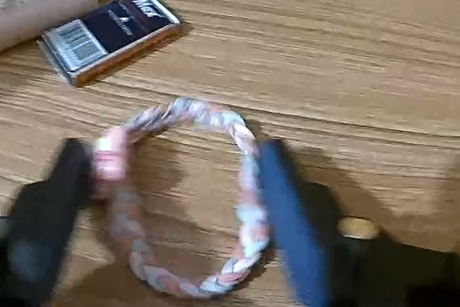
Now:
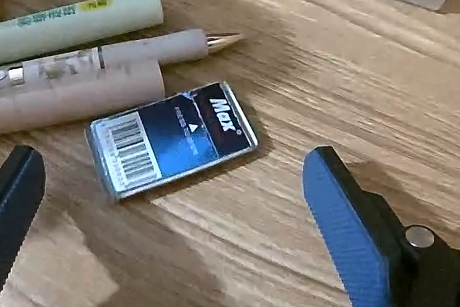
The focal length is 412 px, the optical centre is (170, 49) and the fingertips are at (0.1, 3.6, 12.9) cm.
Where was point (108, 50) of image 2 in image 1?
out of view
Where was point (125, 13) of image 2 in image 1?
out of view
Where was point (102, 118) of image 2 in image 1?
[51, 29]
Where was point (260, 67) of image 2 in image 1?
out of view
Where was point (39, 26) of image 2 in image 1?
out of view
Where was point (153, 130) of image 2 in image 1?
[94, 28]
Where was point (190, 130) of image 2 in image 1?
[122, 21]
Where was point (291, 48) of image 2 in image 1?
out of view
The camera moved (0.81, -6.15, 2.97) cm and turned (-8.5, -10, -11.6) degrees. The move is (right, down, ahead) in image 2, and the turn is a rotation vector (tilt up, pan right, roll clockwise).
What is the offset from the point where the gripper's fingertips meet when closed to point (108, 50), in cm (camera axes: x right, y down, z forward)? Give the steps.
Match in image 1: out of view, so can't triangulate
Estimated depth ≈ 14.5 cm
Right of the camera = (x - centre x) · depth / focal length = (108 - 170) · 14.5 / 412 = -2.2 cm
Down from the camera = (y - centre y) · depth / focal length = (50 - 49) · 14.5 / 412 = 0.0 cm
From the fingertips = (right, down, depth) - fingertips = (-2.2, 0.0, 14.5) - (0.1, 3.6, 12.9) = (-2.3, -3.6, 1.6) cm
If I closed now, would that point be between the fingertips? no
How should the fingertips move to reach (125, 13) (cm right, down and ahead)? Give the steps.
Match in image 1: out of view, so can't triangulate
Estimated depth ≈ 15.2 cm
Right of the camera = (x - centre x) · depth / focal length = (125 - 170) · 15.2 / 412 = -1.7 cm
Down from the camera = (y - centre y) · depth / focal length = (13 - 49) · 15.2 / 412 = -1.3 cm
From the fingertips = (right, down, depth) - fingertips = (-1.7, -1.3, 15.2) - (0.1, 3.6, 12.9) = (-1.8, -4.9, 2.3) cm
If I closed now, would that point be between the fingertips? no
